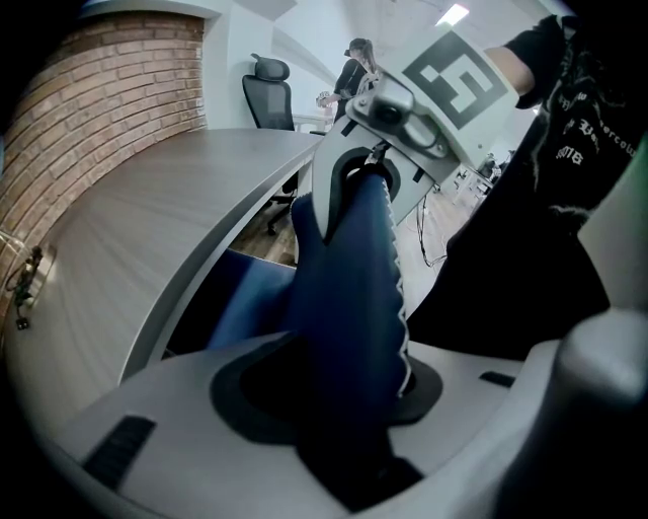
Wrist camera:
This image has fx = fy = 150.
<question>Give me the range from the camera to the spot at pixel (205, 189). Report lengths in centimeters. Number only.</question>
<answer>17.8</answer>
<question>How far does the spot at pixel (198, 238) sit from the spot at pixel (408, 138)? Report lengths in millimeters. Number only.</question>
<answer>204</answer>
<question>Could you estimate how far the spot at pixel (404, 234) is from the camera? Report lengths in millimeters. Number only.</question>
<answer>1397</answer>
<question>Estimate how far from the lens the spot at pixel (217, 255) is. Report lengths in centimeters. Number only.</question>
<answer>16.6</answer>
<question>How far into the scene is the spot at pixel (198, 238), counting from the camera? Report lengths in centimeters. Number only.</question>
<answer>12.7</answer>
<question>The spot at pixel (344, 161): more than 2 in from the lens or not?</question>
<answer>Yes</answer>
